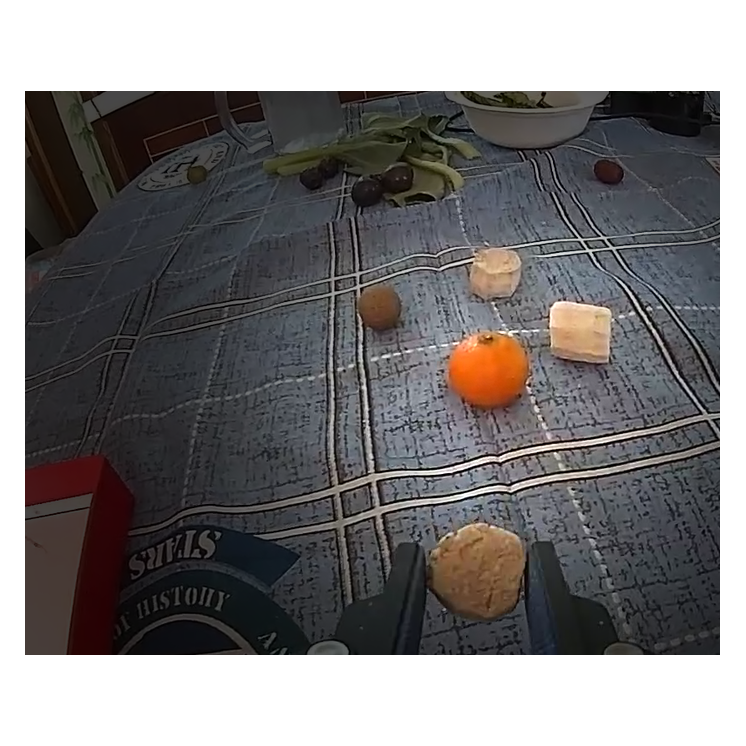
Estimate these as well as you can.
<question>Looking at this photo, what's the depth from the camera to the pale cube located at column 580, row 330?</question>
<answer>Around 8.1 in.</answer>
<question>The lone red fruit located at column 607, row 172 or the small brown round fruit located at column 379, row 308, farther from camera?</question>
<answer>The lone red fruit.</answer>
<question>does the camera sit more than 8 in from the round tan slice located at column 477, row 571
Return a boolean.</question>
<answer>False</answer>
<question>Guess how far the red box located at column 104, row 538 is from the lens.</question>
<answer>Around 7.2 in.</answer>
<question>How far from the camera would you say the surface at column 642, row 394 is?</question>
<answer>Around 7.7 in.</answer>
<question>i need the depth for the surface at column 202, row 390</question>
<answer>Around 10.3 in.</answer>
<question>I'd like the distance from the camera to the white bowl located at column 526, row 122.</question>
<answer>Around 15.2 in.</answer>
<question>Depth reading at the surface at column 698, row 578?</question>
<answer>Around 5.3 in.</answer>
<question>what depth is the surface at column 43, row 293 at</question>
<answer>Around 17.0 in.</answer>
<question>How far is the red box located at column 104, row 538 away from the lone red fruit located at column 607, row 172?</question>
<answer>Around 15.7 in.</answer>
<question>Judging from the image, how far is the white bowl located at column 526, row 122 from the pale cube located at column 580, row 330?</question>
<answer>Around 10.6 in.</answer>
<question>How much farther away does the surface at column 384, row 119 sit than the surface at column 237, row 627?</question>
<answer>Around 12.4 in.</answer>
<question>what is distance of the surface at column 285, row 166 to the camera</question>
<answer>Around 19.0 in.</answer>
